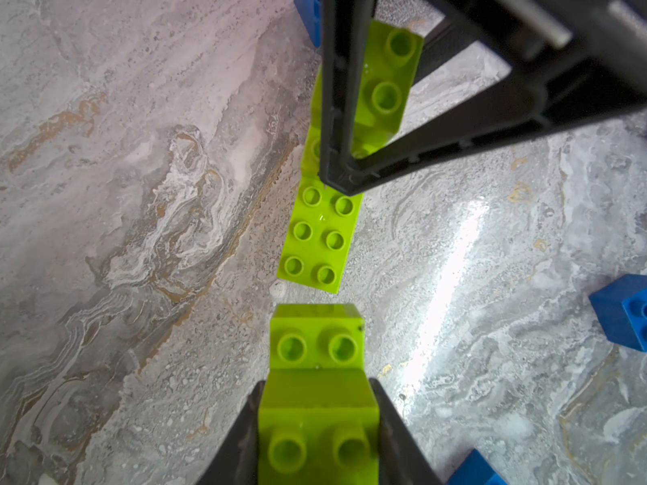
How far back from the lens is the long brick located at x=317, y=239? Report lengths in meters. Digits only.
0.130
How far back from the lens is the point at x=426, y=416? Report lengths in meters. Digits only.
0.176
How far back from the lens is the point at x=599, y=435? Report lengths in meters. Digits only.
0.184
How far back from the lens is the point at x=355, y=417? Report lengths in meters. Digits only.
0.072
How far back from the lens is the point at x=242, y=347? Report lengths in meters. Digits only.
0.169
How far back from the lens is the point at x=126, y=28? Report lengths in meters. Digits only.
0.165
